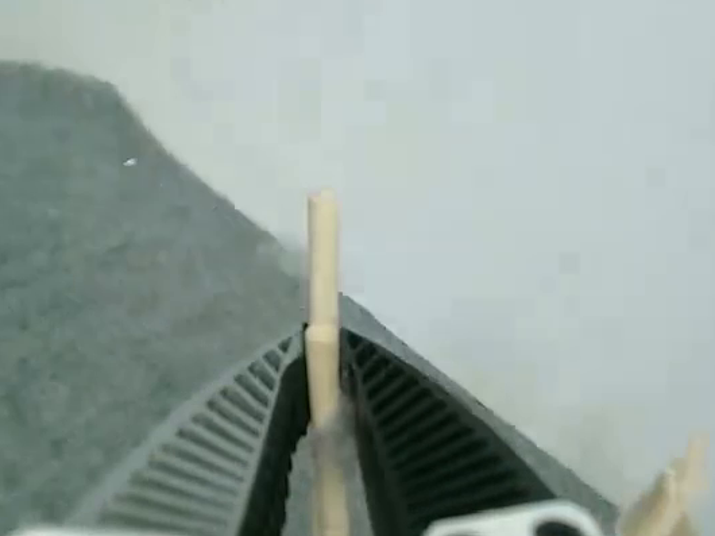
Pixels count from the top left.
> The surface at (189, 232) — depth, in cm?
51.1 centimeters.
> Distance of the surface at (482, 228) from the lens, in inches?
18.9 inches.
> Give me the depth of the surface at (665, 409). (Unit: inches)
18.5 inches.
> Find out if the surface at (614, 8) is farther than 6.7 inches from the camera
Yes.
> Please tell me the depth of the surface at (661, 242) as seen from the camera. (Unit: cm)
42.7 centimeters.
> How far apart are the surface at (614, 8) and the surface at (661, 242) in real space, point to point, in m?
0.163 meters.
